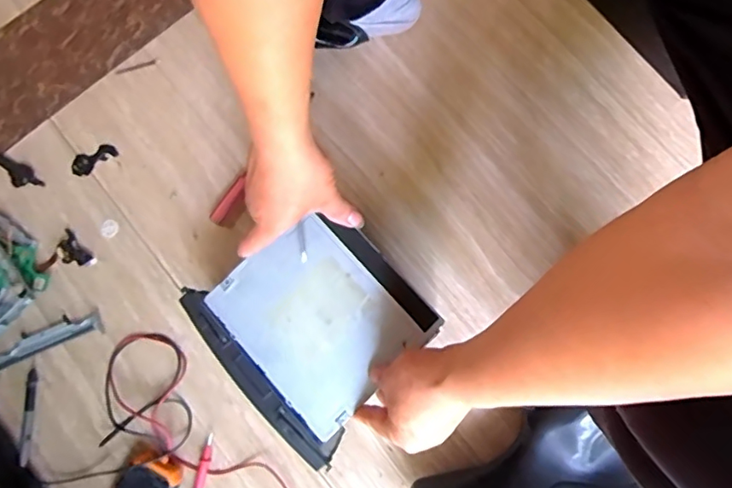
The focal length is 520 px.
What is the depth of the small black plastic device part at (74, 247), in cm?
62.1
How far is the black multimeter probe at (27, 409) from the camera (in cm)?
58.0
